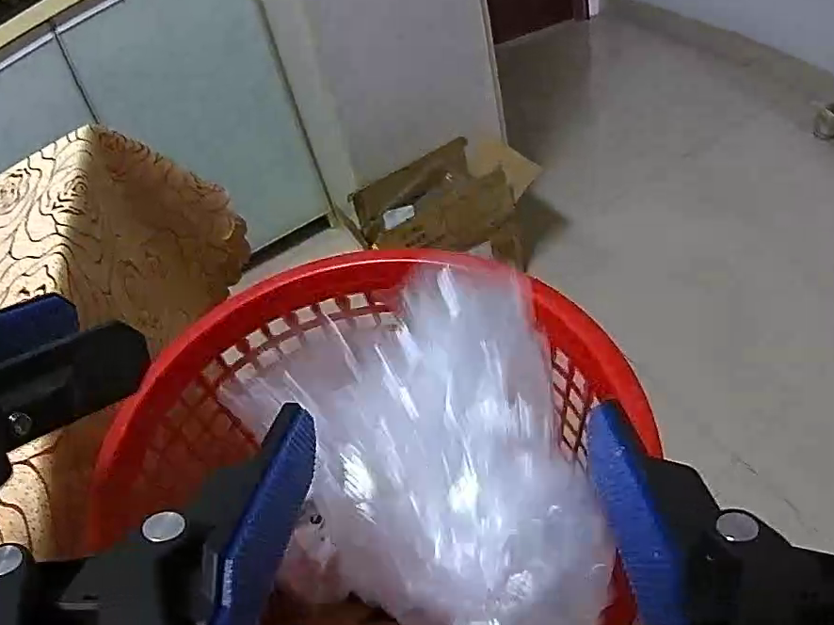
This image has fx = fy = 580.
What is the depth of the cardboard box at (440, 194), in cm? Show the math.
True size ≈ 26.4 cm
Endpoints: (369, 184), (515, 206)
Apparent size = √((515 - 369)² + (206 - 184)²) = 148 px
Distance from the camera = focal length · true size / apparent size = 580 · 26.4 / 148 = 103.5 cm
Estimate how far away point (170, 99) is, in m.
0.983
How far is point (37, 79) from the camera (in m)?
0.808
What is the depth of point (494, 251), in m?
1.066
